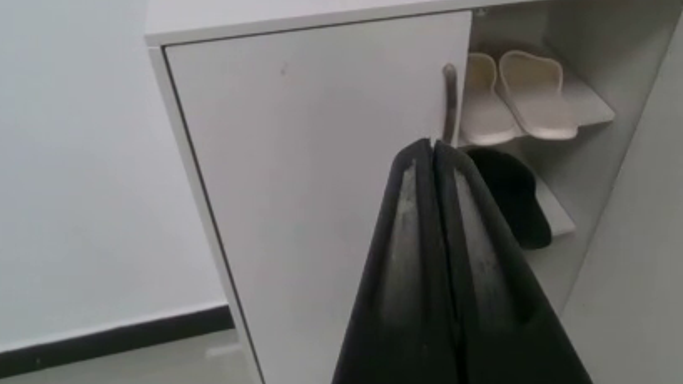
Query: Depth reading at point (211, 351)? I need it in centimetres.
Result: 94.0 cm
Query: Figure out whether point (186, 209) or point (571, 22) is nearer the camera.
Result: Point (571, 22)
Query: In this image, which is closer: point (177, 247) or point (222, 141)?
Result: Point (222, 141)
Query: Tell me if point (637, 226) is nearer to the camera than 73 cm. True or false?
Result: True
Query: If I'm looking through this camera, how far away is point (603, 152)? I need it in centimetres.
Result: 60.2 cm
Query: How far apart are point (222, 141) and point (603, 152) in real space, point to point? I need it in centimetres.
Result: 43.1 cm
